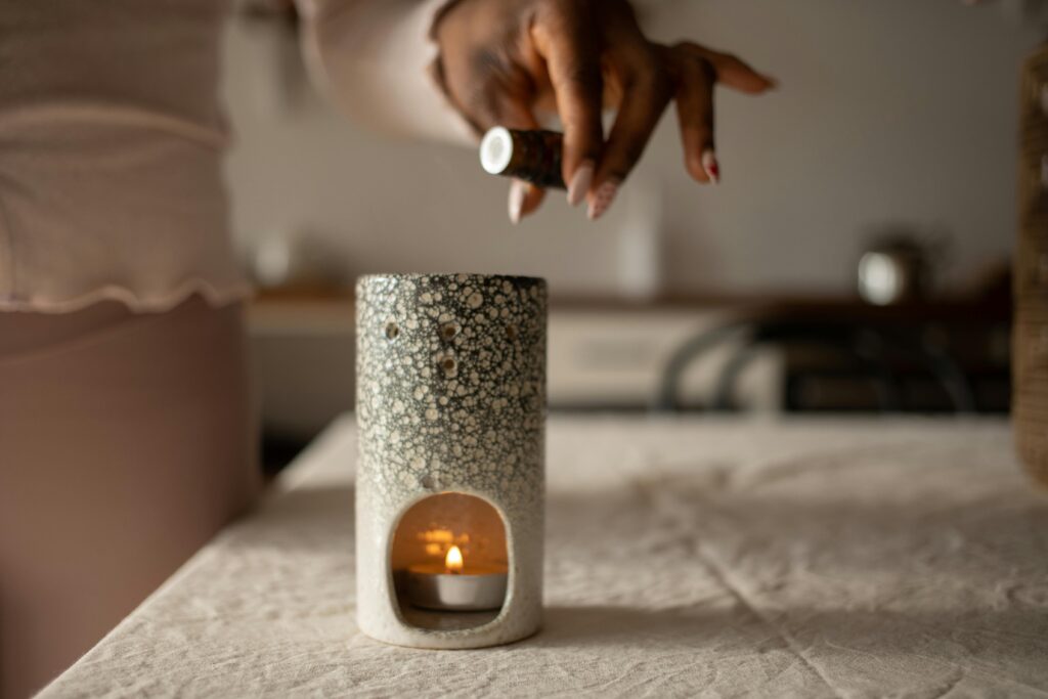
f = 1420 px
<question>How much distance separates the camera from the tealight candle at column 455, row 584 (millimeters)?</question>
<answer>542</answer>
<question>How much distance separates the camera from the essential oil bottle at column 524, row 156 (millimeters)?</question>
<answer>542</answer>
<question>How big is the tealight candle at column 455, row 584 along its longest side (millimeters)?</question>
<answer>37</answer>
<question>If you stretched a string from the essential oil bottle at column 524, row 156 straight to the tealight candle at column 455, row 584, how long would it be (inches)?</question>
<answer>6.5</answer>
